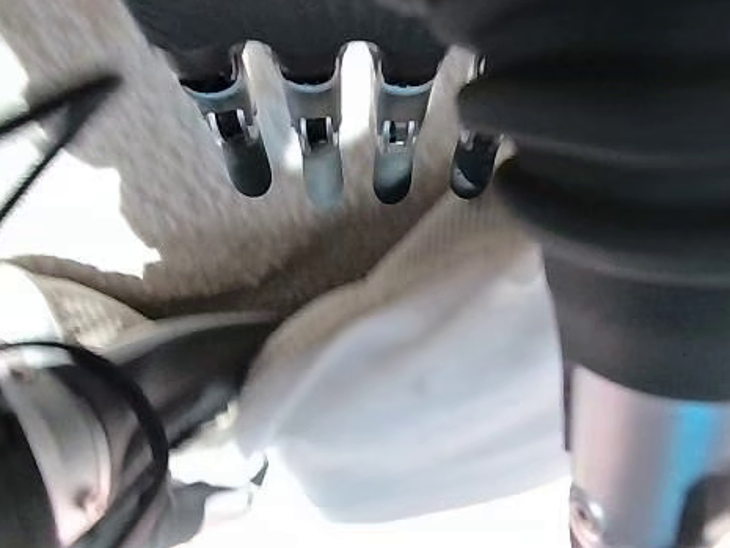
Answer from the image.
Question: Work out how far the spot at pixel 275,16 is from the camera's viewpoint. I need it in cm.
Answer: 7.6

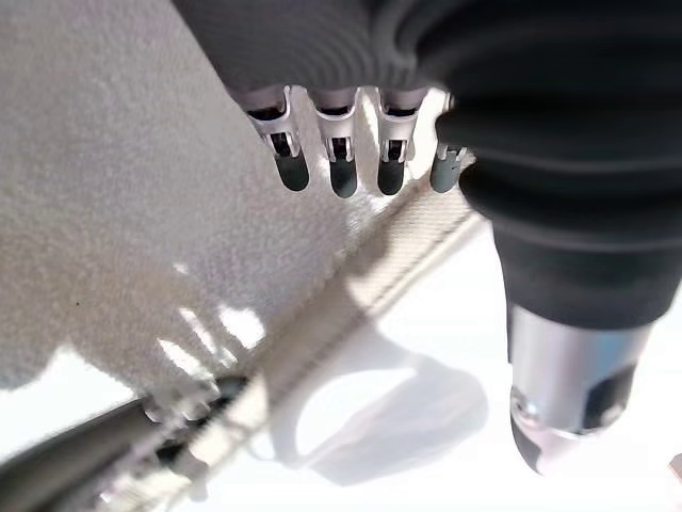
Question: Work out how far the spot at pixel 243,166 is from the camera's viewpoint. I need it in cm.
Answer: 28.6

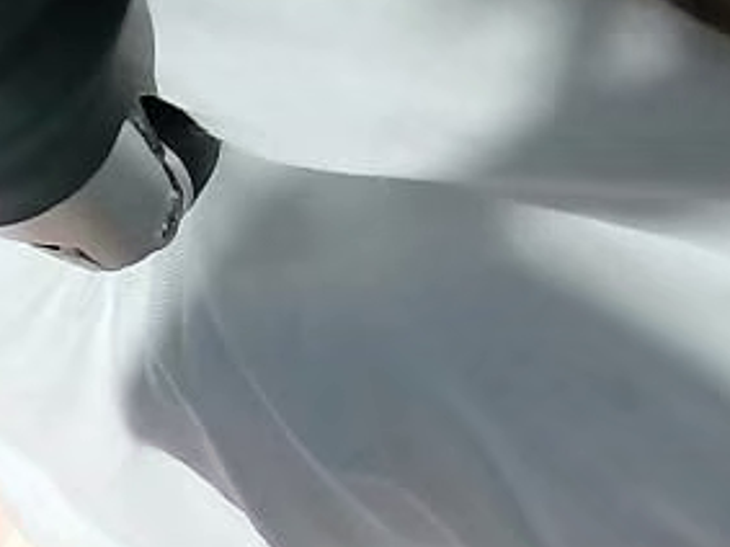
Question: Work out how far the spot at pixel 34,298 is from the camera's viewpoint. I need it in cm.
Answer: 14.7

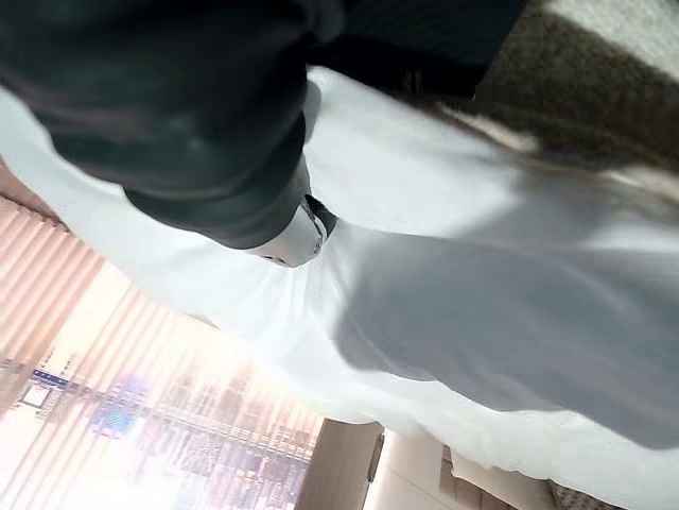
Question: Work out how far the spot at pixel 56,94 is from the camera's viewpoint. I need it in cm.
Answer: 4.3

